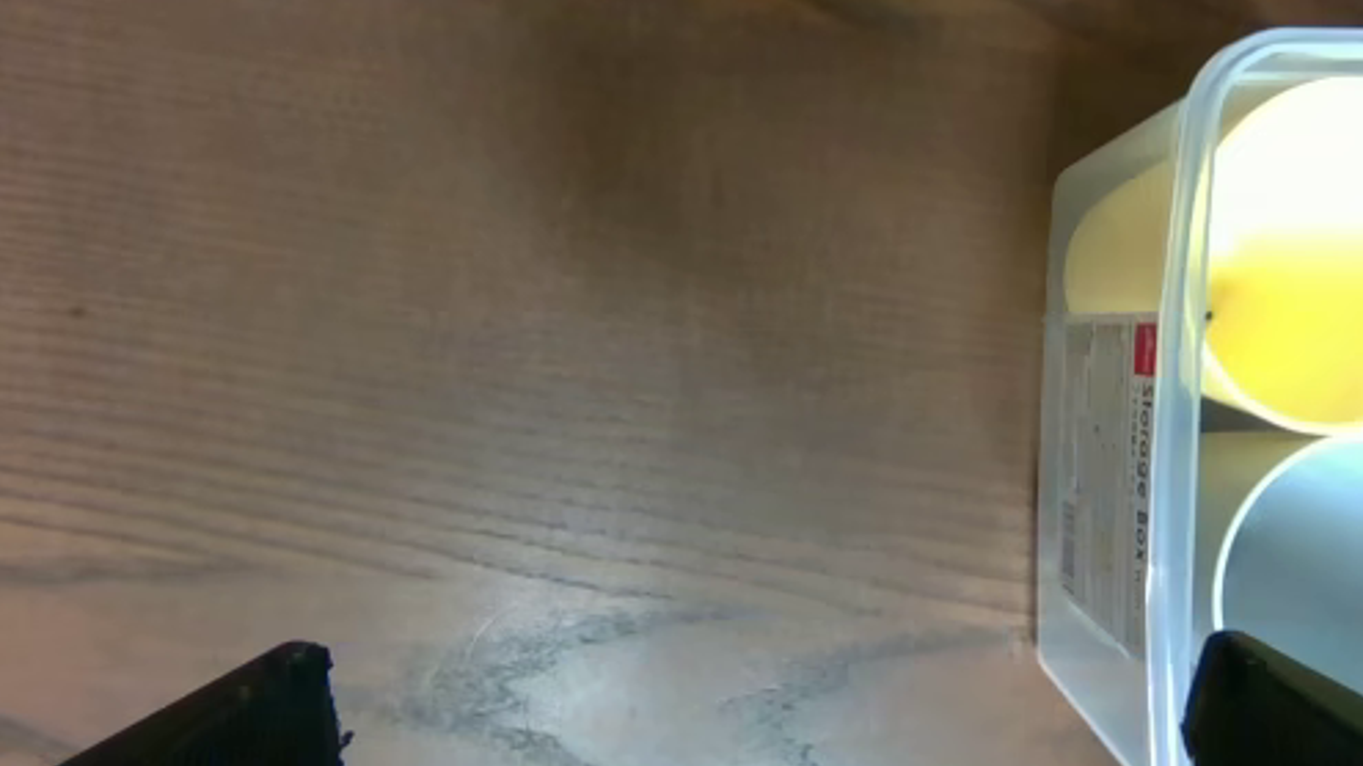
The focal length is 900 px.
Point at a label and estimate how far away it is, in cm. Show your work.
Position in the image: (1108, 343)
Edges: (1097, 625), (1109, 319)
Size in pixels = sqrt((1109 - 1097)^2 + (625 - 319)^2) = 306 px
Actual size: about 8.2 cm
Depth = focal length * actual size / size in pixels = 900 * 8.2 / 306 = 24.1 cm
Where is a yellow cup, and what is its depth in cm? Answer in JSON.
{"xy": [1353, 197], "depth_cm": 21.9}
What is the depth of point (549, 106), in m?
0.265
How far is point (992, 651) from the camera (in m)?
0.286
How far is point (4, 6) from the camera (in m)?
0.250
